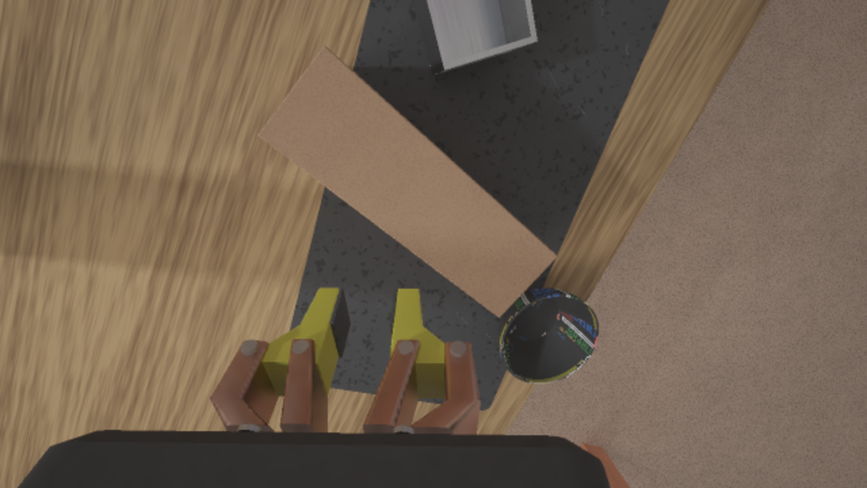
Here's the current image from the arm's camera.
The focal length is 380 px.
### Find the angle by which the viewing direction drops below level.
68°

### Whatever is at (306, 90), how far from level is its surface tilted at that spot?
0°

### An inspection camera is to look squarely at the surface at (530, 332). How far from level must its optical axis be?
89°

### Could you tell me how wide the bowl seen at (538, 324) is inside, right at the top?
10.0 cm

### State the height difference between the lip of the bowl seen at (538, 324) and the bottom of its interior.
4.9 cm

